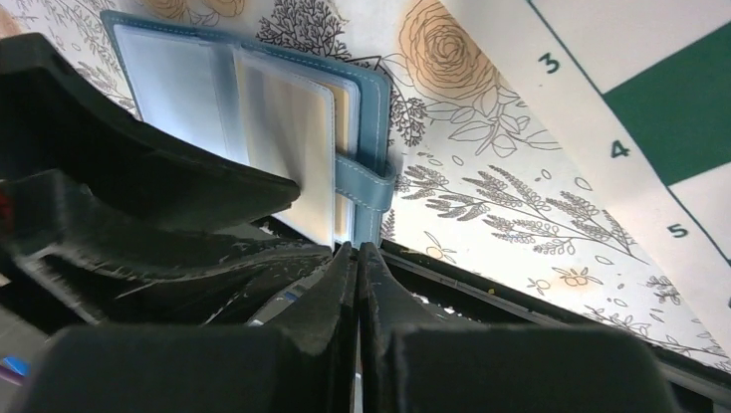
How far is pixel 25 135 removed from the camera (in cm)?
12.5

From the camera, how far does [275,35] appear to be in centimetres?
18.5

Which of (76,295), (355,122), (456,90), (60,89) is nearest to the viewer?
(76,295)

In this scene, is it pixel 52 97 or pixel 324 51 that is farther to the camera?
pixel 324 51

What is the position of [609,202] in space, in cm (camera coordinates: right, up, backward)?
(8.8, 0.1, -15.5)

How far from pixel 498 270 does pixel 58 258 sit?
0.171 m

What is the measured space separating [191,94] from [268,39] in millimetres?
55

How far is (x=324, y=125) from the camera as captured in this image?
0.181m

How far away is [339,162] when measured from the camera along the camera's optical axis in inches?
7.45

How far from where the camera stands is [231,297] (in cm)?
16.6

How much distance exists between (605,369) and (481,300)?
0.648ft

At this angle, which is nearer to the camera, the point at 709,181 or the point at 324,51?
the point at 709,181

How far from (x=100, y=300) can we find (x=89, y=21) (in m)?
0.201

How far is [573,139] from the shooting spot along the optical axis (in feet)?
0.485

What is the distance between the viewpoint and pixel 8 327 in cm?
10.7

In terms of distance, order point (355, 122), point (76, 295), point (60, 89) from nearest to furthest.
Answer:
1. point (76, 295)
2. point (60, 89)
3. point (355, 122)

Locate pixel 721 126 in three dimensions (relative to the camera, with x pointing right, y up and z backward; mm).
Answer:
(103, 23, -124)

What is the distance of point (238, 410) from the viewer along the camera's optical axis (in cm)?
3.0

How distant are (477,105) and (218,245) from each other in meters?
0.106

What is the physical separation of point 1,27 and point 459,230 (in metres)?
0.343

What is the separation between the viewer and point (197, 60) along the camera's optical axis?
0.199 m

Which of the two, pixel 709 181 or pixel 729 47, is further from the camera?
pixel 709 181

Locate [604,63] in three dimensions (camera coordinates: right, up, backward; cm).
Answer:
(7.2, 4.3, -12.9)
